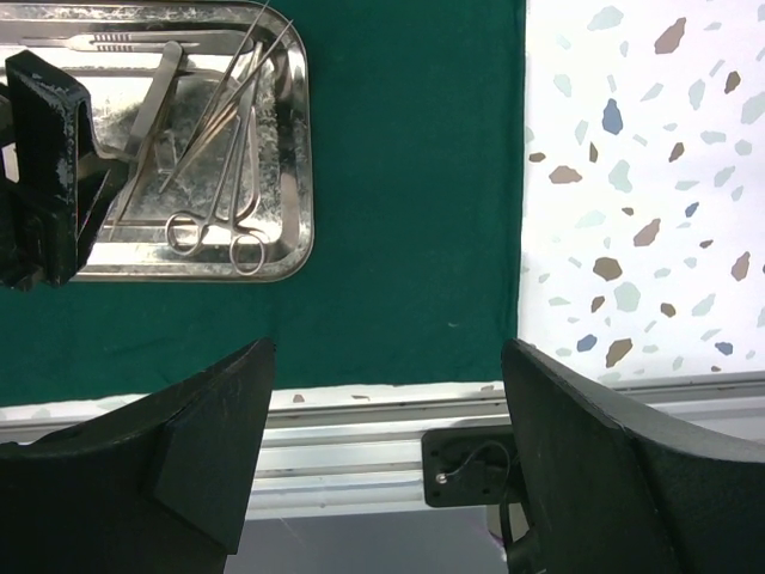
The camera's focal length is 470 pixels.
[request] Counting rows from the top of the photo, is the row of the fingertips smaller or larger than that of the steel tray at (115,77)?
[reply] Larger
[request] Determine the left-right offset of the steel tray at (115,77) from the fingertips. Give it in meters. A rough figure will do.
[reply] Left 0.17 meters
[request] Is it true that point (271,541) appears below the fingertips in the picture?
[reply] Yes
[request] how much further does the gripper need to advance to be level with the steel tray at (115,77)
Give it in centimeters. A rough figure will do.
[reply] Approx. 20 centimeters
